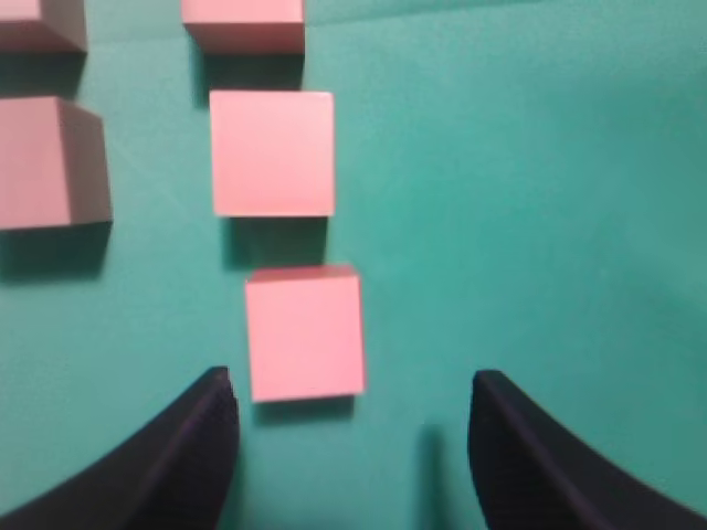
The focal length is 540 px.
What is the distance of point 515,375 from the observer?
177mm

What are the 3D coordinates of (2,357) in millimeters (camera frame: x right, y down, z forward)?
(-103, 33, 159)

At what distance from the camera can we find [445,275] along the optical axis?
171mm

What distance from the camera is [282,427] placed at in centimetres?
16.9

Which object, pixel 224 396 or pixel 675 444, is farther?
pixel 675 444

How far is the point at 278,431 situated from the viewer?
0.17 m

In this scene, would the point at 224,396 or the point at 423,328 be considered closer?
the point at 224,396

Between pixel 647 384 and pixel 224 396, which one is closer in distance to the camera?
pixel 224 396

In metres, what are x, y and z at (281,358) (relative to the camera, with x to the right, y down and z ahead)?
(-0.019, 0.029, 0.139)

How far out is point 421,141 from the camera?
0.548 feet

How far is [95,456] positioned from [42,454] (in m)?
0.01

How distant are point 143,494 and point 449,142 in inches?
5.08

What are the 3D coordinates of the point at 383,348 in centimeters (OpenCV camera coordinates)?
(0.9, 3.3, 17.1)

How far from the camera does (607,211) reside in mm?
177

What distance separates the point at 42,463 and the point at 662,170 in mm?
214

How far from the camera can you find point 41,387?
161 millimetres

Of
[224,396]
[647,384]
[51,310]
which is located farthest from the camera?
[647,384]

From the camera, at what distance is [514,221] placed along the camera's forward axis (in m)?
0.17

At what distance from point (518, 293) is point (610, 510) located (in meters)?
0.11

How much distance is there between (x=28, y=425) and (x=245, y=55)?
0.415 feet

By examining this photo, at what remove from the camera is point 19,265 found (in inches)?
6.19

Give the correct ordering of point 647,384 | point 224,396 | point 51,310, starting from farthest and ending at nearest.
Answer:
point 647,384 > point 51,310 > point 224,396

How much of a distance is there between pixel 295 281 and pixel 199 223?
4.3 centimetres
